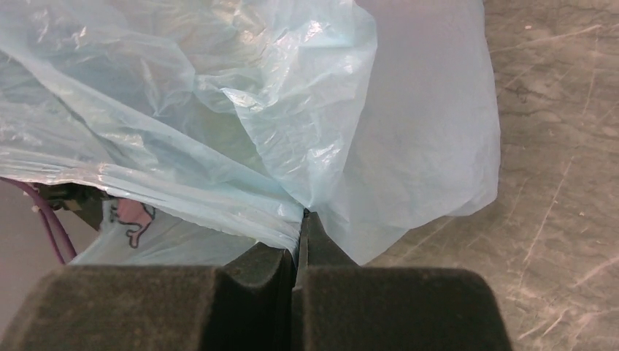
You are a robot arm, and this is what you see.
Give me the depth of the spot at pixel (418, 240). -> Approximately 10.8 inches
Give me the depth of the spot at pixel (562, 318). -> Approximately 9.2 inches
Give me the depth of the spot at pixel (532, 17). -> Approximately 10.0 inches
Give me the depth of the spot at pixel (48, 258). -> Approximately 17.3 inches
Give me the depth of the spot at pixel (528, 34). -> Approximately 10.0 inches
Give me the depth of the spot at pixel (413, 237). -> Approximately 10.9 inches
